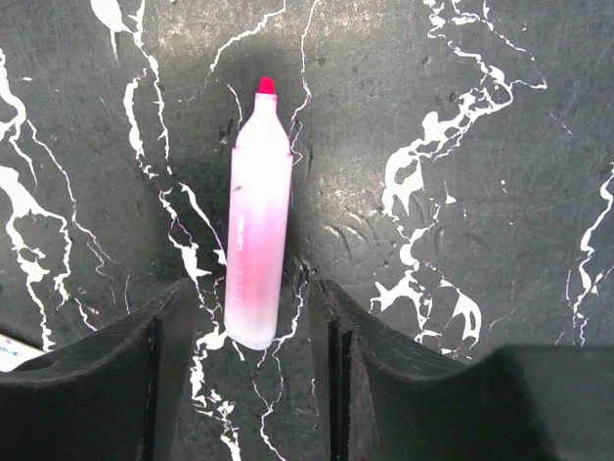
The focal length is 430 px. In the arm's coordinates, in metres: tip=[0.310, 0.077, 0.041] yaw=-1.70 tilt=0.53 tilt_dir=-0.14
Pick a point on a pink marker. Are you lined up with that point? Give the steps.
Pink marker: at (259, 216)
Going straight down, the gripper lands at: (252, 256)
Offset right in the picture ≈ 0.002 m
Offset up in the picture ≈ 0.029 m
Picture right, in the arm's axes = (cos(yaw), sin(yaw)) = (cos(-1.70), sin(-1.70)) = (-0.129, -0.992)
Picture up, in the arm's axes = (-sin(yaw), cos(yaw)) = (0.992, -0.129)
Move = offset right × picture right + offset up × picture up = 0.002 × (-0.129, -0.992) + 0.029 × (0.992, -0.129) = (0.029, -0.006) m
New position = tip + move = (0.310, 0.077) + (0.029, -0.006) = (0.339, 0.071) m
Length of the move = √(0.029² + (-0.006)²) = 0.030 m
Lined up (within 0.02 m)? 0.030 ≥ 0.02, so no
